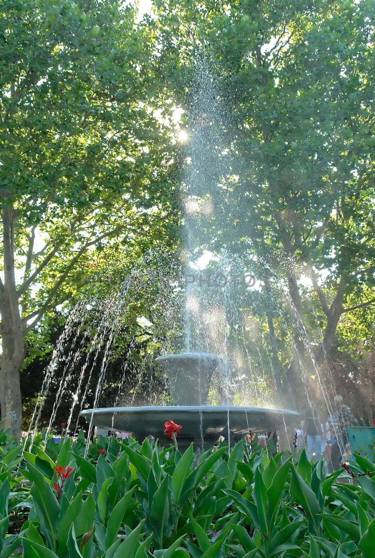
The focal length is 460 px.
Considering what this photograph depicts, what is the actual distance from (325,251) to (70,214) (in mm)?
7895

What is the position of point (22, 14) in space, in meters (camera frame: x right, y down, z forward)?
(-4.23, -6.77, 11.87)

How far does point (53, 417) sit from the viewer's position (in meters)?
23.6

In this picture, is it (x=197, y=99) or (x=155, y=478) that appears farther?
(x=197, y=99)

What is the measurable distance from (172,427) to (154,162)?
12989 millimetres

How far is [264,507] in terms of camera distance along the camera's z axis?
5.68ft

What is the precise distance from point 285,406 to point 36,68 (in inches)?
517

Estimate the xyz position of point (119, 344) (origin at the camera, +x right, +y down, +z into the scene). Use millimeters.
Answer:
(-2995, 2865, 20297)

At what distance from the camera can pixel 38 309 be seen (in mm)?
15055

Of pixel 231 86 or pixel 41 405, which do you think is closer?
pixel 231 86

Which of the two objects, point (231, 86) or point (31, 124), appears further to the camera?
point (231, 86)

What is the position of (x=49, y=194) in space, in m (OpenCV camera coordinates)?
(-3.67, -2.23, 12.29)

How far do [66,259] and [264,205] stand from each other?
23.6ft

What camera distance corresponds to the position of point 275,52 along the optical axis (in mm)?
15930

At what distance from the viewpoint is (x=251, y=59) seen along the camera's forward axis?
15.8m

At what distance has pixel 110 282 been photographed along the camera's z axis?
15797 millimetres

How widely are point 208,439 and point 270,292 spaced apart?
11.8 meters

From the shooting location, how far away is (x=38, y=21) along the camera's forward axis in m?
12.0

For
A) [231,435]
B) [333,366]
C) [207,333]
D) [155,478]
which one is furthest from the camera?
[333,366]

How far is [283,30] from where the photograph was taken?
15.7m

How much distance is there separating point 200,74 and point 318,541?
15455mm

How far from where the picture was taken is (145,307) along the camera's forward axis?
1755cm

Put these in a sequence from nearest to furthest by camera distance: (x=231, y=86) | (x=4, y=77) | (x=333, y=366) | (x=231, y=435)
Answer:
1. (x=231, y=435)
2. (x=4, y=77)
3. (x=231, y=86)
4. (x=333, y=366)
